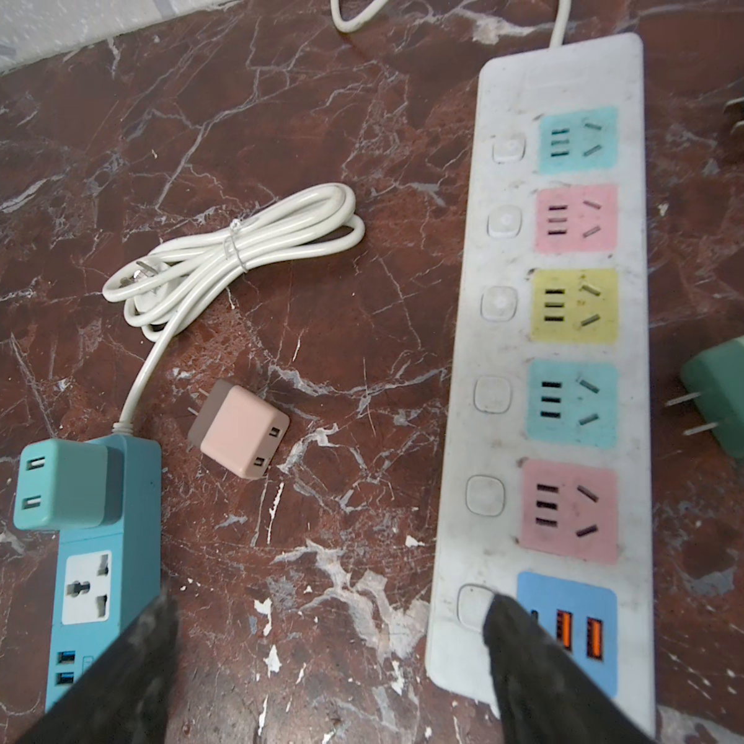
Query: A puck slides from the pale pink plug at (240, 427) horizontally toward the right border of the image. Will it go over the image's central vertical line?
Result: yes
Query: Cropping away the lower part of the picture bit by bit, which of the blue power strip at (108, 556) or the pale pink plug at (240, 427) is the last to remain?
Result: the pale pink plug
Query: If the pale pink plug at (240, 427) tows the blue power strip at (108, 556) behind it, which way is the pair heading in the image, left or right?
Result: right
